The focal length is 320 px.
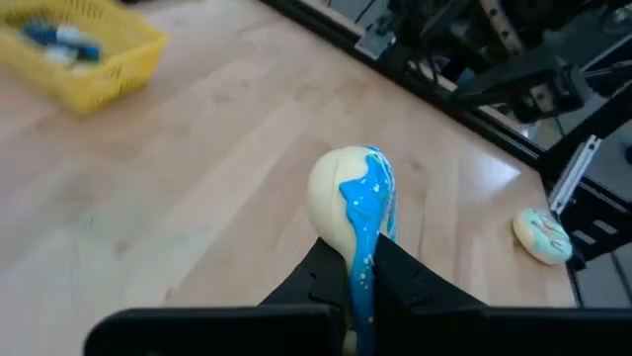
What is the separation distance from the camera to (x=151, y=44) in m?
0.317

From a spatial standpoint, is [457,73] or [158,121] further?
[457,73]

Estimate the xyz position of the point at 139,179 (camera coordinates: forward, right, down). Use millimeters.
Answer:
(284, -160, -2)

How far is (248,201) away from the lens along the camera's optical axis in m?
0.315

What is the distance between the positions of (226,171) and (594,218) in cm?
73.2

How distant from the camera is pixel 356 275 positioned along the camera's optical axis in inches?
3.24

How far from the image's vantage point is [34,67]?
0.264 m

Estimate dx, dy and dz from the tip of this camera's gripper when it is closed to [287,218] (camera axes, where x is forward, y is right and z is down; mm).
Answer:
(211, -41, 17)

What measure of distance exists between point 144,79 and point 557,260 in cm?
56.6

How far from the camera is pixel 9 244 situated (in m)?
0.217

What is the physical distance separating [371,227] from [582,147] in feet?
2.174

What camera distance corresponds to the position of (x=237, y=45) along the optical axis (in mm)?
483

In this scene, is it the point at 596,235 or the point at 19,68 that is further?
the point at 596,235

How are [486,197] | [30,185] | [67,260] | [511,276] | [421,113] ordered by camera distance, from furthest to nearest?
[421,113] > [486,197] > [511,276] > [30,185] > [67,260]

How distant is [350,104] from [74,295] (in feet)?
1.357

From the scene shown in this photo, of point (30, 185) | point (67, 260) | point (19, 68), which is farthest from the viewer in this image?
point (19, 68)

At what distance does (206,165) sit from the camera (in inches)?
12.68

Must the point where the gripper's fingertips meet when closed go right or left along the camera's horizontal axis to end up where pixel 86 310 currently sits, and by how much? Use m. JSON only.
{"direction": "left", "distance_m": 0.165}

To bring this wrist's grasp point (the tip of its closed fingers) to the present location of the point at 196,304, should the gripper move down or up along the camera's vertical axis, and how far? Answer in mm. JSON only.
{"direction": "down", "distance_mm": 73}

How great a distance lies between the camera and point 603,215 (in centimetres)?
63.4

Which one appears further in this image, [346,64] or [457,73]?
[457,73]

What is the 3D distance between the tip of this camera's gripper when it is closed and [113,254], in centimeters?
21.2

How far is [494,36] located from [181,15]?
0.432m

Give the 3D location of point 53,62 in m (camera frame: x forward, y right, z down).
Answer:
(0.253, -0.212, -0.095)

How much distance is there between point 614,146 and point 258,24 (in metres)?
4.656

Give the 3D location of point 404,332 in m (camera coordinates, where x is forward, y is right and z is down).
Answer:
(0.060, 0.016, 0.028)

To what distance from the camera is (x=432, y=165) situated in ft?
1.591
